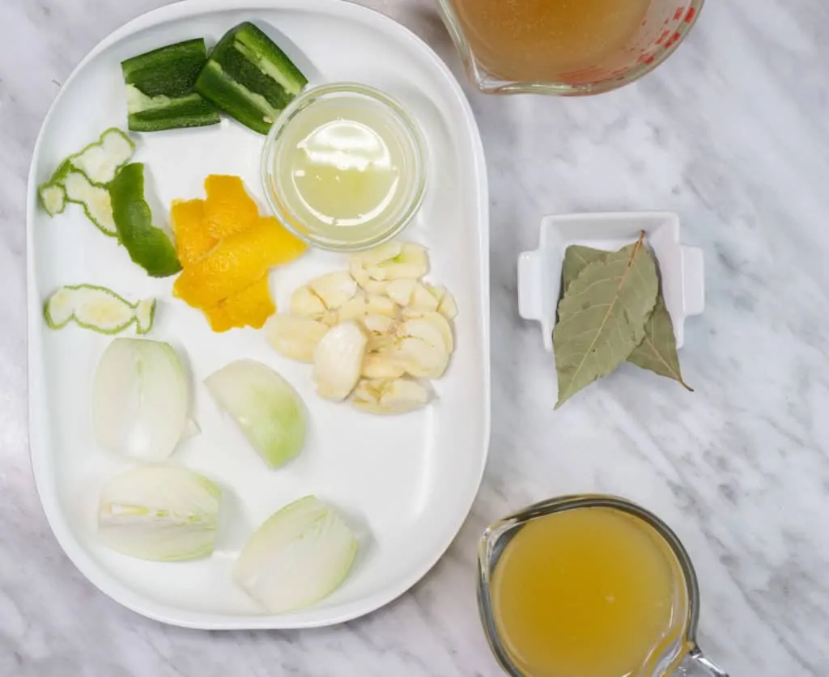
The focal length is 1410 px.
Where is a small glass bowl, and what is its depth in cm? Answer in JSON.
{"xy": [410, 173], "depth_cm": 61.5}
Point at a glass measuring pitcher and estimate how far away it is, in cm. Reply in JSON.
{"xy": [589, 593], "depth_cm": 57.2}
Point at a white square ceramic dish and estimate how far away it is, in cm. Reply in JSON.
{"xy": [610, 239], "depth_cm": 61.5}
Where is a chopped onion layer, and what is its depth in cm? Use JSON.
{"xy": [159, 514], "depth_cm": 60.2}
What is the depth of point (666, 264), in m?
0.604
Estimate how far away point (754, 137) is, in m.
0.625
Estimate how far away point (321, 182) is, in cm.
61.7
